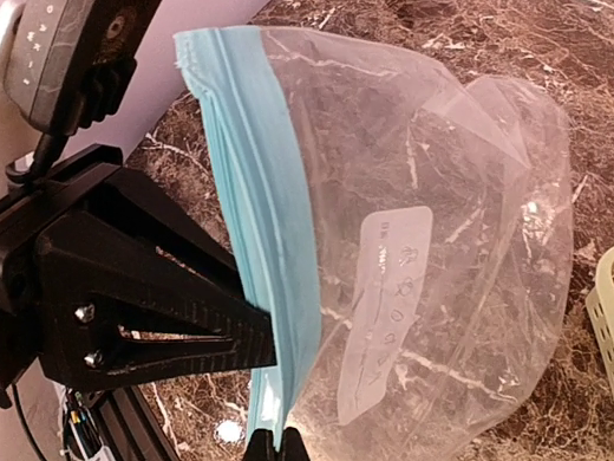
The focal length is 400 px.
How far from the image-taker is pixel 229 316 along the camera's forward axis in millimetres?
119

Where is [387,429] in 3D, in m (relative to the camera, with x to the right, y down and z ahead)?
(0.060, 0.141, 0.262)

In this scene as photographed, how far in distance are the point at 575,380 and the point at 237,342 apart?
0.773 ft

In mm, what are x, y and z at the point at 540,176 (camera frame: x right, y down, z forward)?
(184, -42, 281)

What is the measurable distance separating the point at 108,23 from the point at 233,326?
9.4 cm

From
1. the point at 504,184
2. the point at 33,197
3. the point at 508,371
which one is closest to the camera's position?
the point at 33,197

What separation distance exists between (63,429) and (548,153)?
587 millimetres

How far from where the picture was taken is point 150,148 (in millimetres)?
512

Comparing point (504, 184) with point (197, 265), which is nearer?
point (197, 265)

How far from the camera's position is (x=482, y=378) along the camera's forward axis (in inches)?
9.80

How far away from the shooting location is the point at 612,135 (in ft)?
0.865

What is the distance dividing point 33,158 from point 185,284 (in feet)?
0.210

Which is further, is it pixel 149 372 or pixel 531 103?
pixel 531 103

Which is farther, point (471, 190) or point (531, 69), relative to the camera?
point (531, 69)

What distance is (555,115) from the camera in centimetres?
29.1

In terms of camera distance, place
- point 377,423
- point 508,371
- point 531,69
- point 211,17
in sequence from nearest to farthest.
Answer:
point 508,371
point 377,423
point 531,69
point 211,17

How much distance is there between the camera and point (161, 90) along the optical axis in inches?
21.45

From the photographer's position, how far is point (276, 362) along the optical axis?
0.418ft

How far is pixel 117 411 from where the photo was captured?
0.369 meters

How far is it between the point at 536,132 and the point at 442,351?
0.193 m

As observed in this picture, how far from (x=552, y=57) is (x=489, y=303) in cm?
24.0

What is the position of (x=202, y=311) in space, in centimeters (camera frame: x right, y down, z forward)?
(-3.1, 2.4, 11.6)

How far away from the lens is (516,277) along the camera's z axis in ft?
0.866
